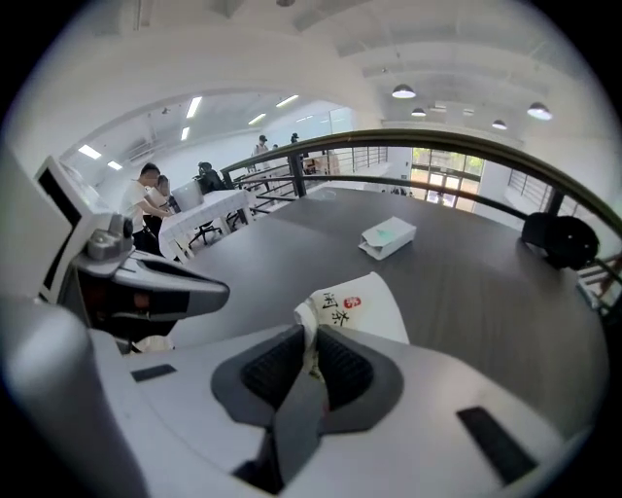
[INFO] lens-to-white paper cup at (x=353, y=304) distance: 12.0 cm.
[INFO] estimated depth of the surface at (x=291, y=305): 23.0 cm.
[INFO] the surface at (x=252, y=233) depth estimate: 46.3 cm.
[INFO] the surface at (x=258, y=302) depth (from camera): 24.5 cm.
